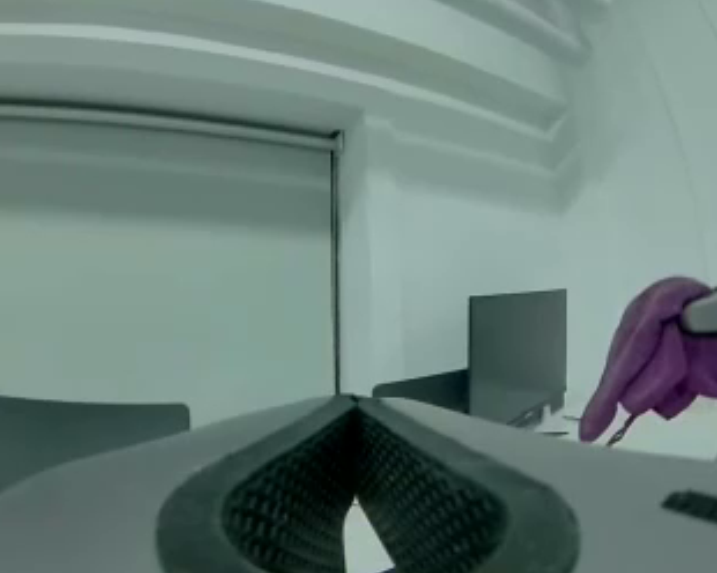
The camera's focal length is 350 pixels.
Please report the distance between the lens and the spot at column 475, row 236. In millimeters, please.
Maybe 1171 mm.
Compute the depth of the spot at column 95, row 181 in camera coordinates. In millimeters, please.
Looks like 825 mm.
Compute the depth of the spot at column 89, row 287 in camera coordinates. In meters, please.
It's roughly 0.816 m from the lens.
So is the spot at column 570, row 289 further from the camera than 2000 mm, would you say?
No
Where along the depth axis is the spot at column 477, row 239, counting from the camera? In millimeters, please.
Around 1177 mm.
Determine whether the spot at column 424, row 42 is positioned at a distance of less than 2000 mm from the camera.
Yes
